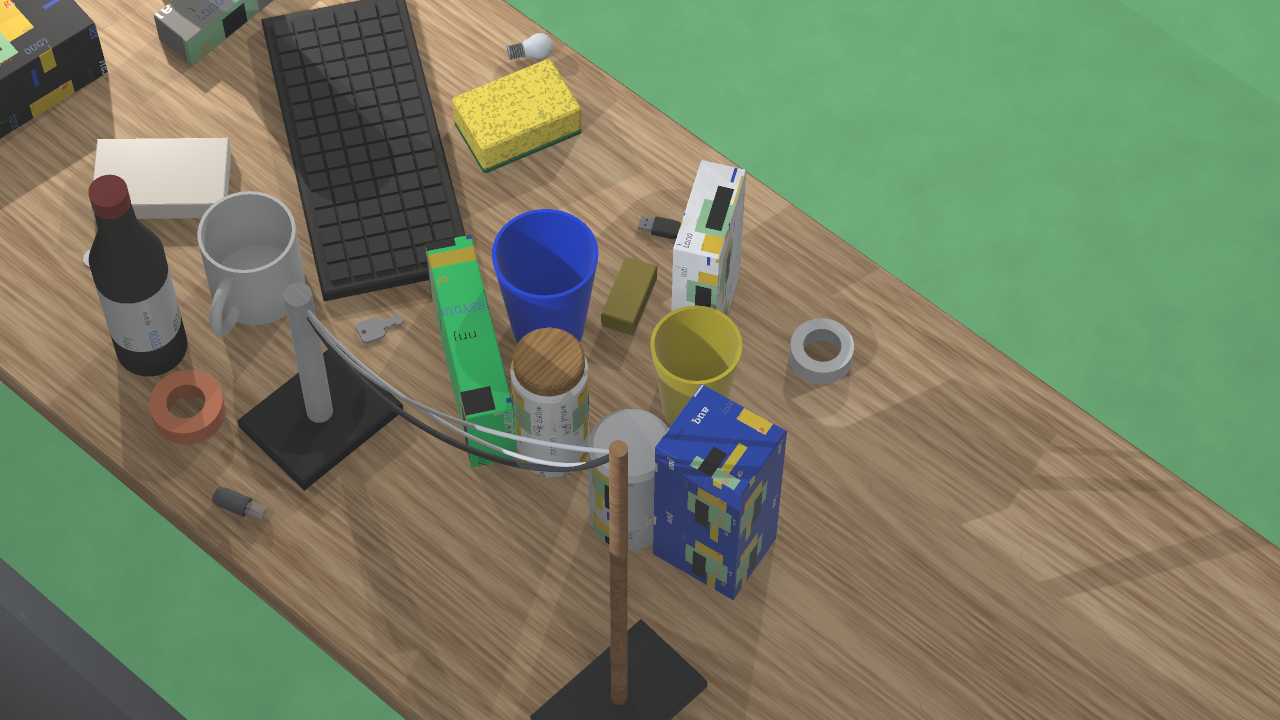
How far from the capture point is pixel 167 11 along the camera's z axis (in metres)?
2.471

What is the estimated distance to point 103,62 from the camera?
8.090 feet

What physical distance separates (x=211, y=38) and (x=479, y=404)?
0.489 metres

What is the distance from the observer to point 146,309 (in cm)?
223.5

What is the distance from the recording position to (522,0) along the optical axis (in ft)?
10.895

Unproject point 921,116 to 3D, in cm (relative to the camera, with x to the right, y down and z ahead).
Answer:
(32.7, -28.3, 323.7)

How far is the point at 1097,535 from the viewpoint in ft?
7.380

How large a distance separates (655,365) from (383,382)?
23.6cm

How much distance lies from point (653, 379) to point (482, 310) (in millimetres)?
162

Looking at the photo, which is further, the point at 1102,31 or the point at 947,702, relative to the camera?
the point at 1102,31

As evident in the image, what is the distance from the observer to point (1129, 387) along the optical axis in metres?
3.052

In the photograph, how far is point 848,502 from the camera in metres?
2.264

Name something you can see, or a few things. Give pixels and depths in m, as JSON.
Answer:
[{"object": "mug", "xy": [249, 259], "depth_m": 2.376}, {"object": "plug", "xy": [239, 504], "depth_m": 2.245}]

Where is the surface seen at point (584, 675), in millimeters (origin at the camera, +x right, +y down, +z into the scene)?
(-43, 246, 2168)

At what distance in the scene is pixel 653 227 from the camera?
7.841 ft

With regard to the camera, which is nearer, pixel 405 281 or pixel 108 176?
pixel 108 176

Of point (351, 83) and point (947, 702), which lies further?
point (351, 83)

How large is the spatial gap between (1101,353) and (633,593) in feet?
3.331
